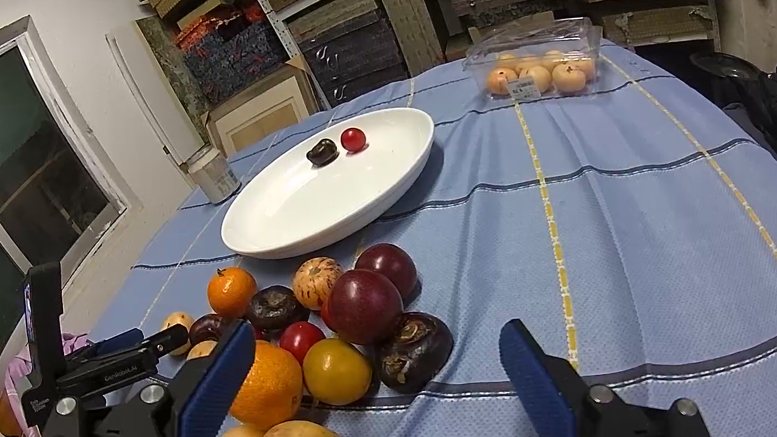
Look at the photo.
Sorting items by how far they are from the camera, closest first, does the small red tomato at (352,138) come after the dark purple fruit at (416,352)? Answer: yes
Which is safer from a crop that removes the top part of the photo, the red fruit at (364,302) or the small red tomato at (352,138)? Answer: the red fruit
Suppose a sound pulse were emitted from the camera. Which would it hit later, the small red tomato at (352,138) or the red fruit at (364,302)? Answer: the small red tomato
